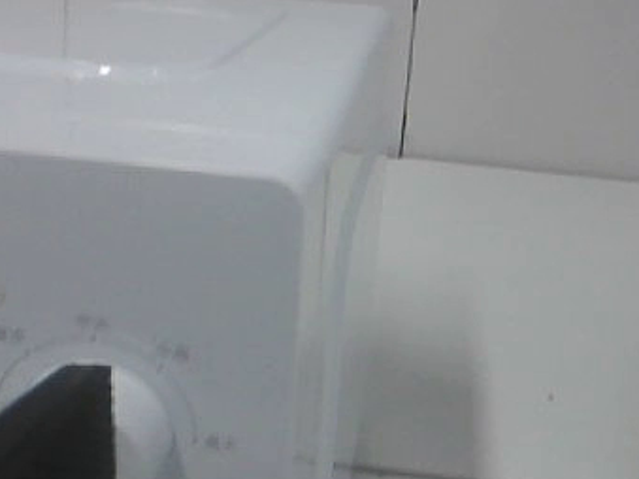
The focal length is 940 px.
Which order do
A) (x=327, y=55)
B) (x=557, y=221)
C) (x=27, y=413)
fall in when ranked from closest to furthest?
(x=27, y=413)
(x=327, y=55)
(x=557, y=221)

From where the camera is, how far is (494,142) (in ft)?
3.381

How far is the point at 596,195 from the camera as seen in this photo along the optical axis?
3.262 ft

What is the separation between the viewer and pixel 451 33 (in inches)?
39.07

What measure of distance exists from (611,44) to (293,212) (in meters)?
0.849

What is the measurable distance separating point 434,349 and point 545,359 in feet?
0.258

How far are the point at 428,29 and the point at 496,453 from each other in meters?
0.565

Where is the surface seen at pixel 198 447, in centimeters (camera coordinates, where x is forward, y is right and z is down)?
(23.1, -2.8, 4.9)

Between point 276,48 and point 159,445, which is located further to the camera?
point 276,48

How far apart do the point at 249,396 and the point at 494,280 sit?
574mm

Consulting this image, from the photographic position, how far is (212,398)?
0.226 metres

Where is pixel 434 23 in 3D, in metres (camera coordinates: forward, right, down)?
(0.992, 0.123, -0.232)

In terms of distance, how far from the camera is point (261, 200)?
0.692 feet

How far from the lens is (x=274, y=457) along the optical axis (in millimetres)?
230

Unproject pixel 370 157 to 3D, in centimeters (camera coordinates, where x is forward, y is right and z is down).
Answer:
(38.4, 2.1, -3.4)

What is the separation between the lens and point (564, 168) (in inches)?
40.56

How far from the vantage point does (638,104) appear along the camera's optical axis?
994mm

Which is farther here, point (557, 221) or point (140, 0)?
point (557, 221)

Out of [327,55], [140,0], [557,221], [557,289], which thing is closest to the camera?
[327,55]

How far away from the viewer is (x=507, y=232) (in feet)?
2.871

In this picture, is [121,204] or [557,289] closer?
[121,204]

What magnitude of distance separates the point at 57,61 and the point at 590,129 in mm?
813

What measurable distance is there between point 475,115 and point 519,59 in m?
0.078
